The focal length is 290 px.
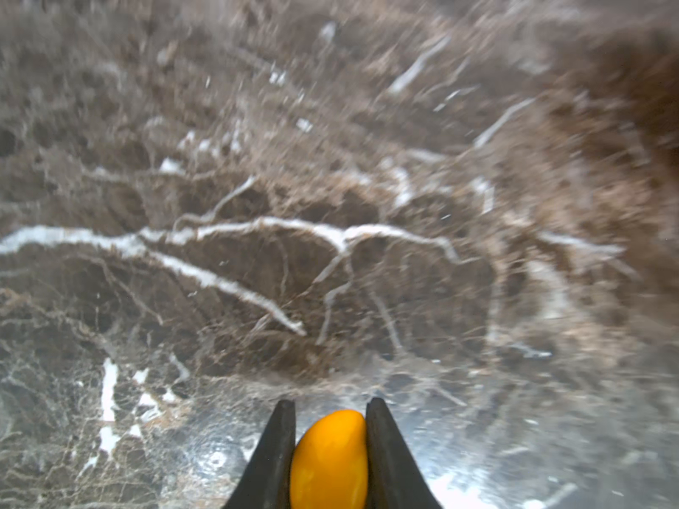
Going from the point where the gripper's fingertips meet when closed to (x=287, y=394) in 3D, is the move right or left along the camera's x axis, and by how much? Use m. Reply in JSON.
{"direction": "left", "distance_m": 0.020}

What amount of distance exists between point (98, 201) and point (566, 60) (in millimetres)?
258

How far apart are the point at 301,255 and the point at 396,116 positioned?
8.5 centimetres

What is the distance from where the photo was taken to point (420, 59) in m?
0.156

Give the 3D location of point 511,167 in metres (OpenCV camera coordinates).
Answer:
(0.092, -0.044, 0.158)

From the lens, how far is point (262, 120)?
144 mm

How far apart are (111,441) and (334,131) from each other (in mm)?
174

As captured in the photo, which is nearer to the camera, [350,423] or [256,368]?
[350,423]

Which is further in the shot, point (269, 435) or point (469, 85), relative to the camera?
point (469, 85)

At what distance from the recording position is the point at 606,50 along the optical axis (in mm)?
169

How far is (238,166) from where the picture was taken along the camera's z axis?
14.1 cm

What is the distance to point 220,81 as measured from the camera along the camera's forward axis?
143 millimetres

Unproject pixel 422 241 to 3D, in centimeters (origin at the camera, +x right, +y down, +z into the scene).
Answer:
(4.2, -0.6, 14.9)

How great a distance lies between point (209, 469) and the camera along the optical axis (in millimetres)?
129

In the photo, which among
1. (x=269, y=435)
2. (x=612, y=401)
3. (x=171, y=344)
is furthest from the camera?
(x=612, y=401)

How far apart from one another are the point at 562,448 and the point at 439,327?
86 millimetres

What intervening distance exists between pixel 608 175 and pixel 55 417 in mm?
301

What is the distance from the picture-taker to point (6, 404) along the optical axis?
0.122 metres

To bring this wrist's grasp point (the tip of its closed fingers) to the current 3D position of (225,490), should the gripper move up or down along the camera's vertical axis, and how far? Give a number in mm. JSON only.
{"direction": "down", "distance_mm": 51}

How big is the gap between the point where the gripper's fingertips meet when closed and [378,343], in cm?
5.5

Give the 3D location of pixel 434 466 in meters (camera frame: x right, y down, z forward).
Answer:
(0.046, 0.097, 0.142)

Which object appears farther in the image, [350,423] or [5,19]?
[5,19]

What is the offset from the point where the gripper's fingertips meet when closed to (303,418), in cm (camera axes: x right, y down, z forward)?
(-1.3, 2.2, 4.2)

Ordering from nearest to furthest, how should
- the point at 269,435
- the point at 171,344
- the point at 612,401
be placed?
1. the point at 269,435
2. the point at 171,344
3. the point at 612,401

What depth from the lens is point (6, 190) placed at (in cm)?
12.8

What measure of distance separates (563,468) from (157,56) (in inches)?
11.17

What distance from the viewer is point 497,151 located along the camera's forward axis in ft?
0.517
